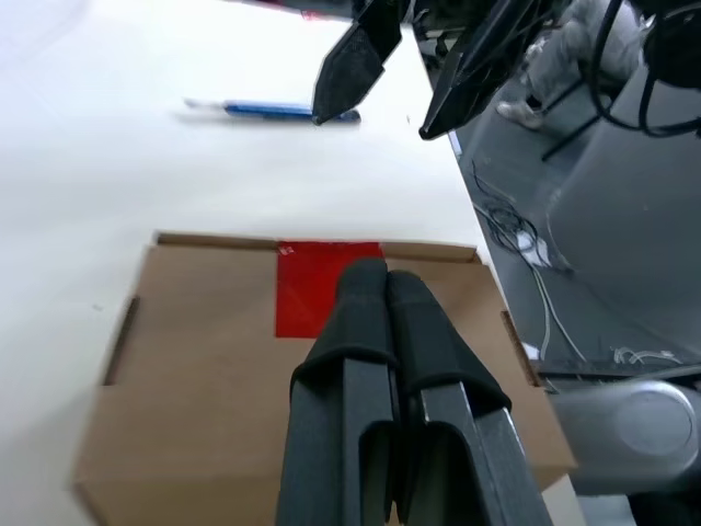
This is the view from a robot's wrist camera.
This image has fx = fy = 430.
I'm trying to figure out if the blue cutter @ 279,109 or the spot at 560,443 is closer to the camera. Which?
spot at 560,443
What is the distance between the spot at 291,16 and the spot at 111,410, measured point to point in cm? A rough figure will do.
59
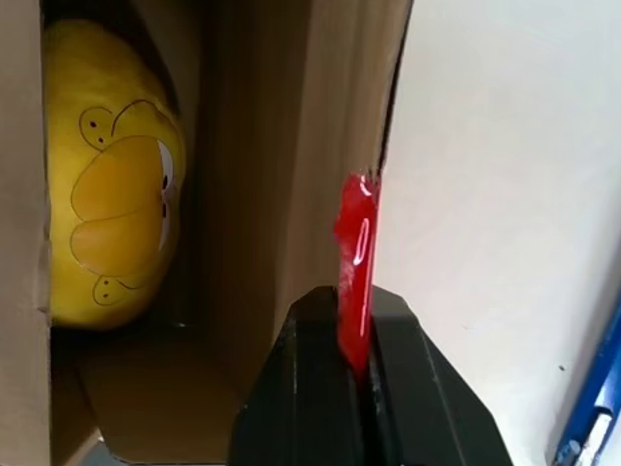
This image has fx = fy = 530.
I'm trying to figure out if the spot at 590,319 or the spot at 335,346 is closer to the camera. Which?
spot at 335,346
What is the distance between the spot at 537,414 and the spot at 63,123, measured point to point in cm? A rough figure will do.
20
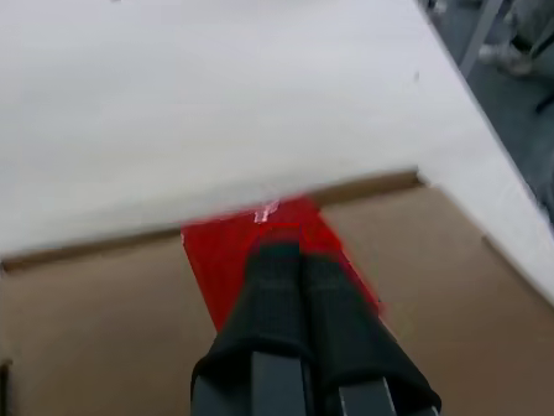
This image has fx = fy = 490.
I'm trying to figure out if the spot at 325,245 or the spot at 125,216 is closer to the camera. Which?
spot at 325,245
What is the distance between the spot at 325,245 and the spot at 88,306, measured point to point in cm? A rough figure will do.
6
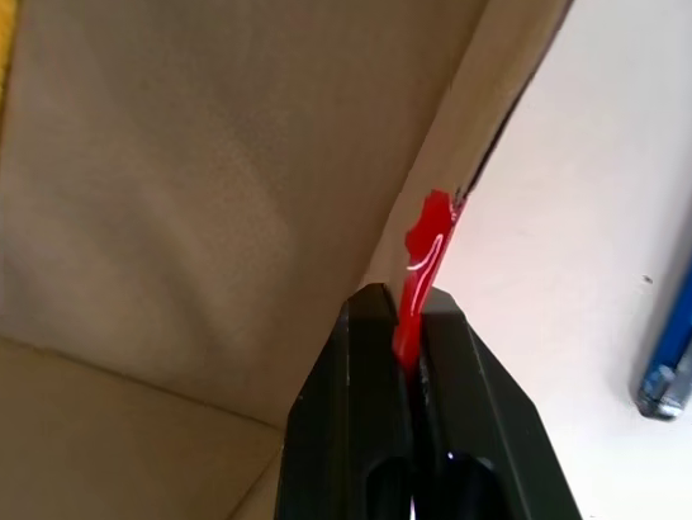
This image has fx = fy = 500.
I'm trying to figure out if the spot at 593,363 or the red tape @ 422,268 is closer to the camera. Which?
red tape @ 422,268
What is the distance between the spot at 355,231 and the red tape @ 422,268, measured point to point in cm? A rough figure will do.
7
